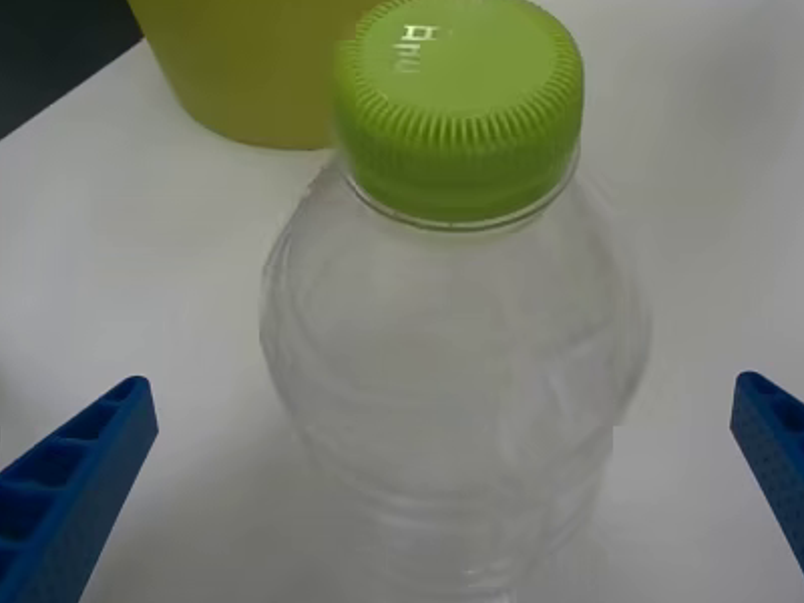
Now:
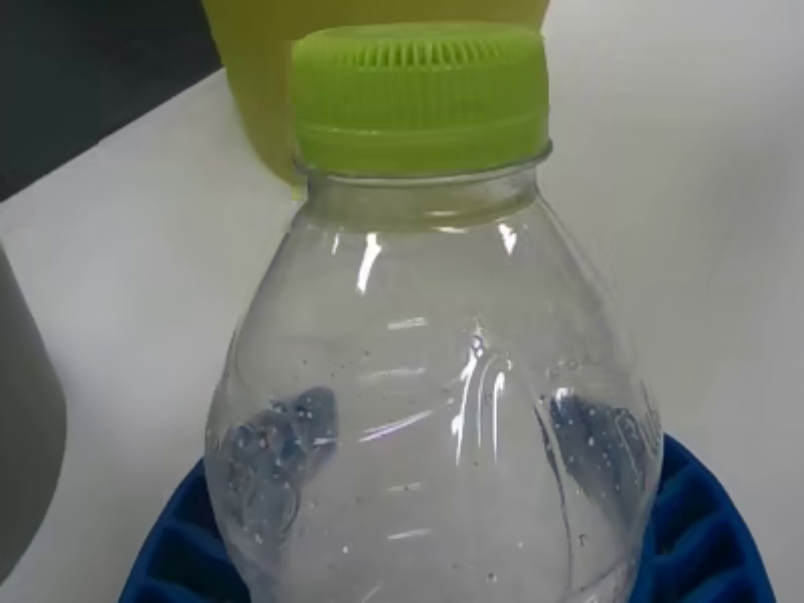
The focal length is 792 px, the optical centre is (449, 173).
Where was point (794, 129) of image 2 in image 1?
[771, 14]
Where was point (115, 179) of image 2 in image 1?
[35, 166]
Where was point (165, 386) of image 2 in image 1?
[108, 372]
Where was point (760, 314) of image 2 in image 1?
[768, 200]
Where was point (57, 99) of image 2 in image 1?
hidden
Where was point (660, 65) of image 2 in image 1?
out of view
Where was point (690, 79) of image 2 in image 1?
out of view
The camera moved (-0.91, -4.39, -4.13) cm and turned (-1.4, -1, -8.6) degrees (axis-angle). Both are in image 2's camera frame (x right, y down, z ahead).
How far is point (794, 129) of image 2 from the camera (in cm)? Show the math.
Match in image 1: (771, 14)
Lens distortion: small
Without the rotation = (771, 14) rotated by (1.4, 1, 8.6) degrees = (811, 44)
Shift in y = 44 - 129 = -85 px
Pixels from centre = 44 - 173 = -129 px
Depth = (focal length * move down - pixels from centre * move ahead) / shift = (792 * (-4.39) - (-129) * (-4.13)) / (-85) = (-3476.88 - 532.77) / (-85) = -4009.65 / (-85) = 47.2 cm
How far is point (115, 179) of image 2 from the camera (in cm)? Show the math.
Match in image 1: (35, 166)
Lens distortion: small
Without the rotation = (35, 166) rotated by (1.4, 1, 8.6) degrees = (59, 86)
Shift in y = 86 - 179 = -93 px
Pixels from centre = 86 - 173 = -87 px
Depth = (focal length * move down - pixels from centre * move ahead) / shift = (792 * (-4.39) - (-87) * (-4.13)) / (-93) = (-3476.88 - 359.31) / (-93) = -3836.19 / (-93) = 41.2 cm
